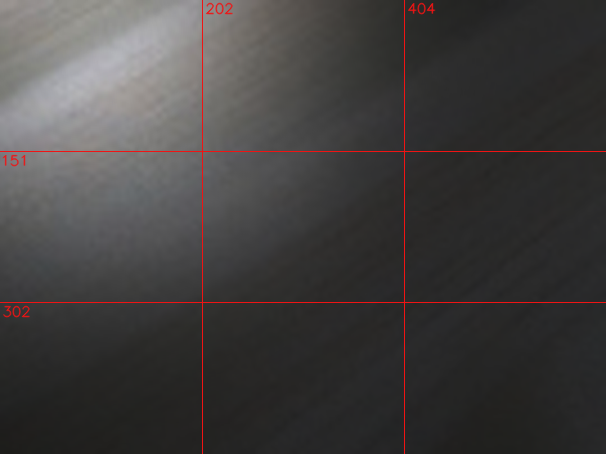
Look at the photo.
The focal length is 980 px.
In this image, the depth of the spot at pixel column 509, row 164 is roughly 13.3 centimetres.
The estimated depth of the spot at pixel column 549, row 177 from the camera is 13.4 centimetres.
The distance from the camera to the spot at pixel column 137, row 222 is 12.5 centimetres.
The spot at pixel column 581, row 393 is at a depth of 12.7 centimetres.
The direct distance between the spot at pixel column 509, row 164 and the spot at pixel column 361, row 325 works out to 2.9 centimetres.
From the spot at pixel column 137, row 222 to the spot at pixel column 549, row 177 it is 5.4 centimetres.
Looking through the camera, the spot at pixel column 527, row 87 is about 13.6 centimetres away.
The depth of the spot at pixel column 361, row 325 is 12.5 centimetres.
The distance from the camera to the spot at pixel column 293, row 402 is 12.2 centimetres.
